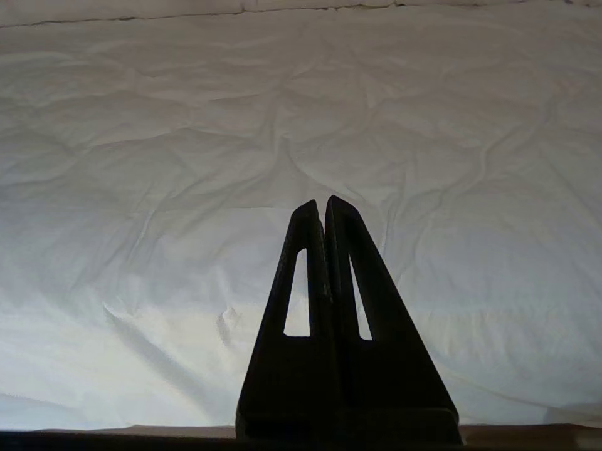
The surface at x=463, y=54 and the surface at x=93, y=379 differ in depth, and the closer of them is the surface at x=93, y=379.
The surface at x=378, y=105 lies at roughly 70.1 cm from the camera.
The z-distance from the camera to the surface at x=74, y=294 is 43.9 cm.
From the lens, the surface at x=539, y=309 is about 43.7 cm away.
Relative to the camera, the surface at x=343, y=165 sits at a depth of 56.9 cm.
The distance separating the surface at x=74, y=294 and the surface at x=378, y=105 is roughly 54.1 cm.
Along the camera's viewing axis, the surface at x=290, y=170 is 55.7 cm out.
